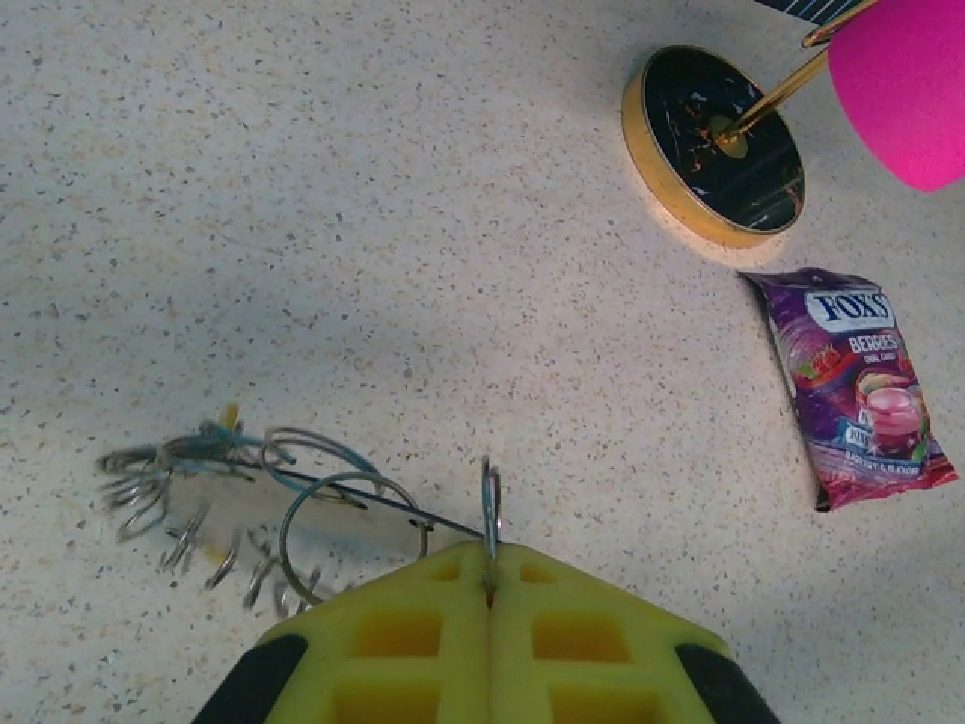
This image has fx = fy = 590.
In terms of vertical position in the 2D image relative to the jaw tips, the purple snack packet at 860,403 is further up.
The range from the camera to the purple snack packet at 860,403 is 14.5 in.
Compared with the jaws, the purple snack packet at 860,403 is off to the right.
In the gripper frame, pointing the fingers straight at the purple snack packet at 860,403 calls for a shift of 9.2 in right and 4.7 in down.
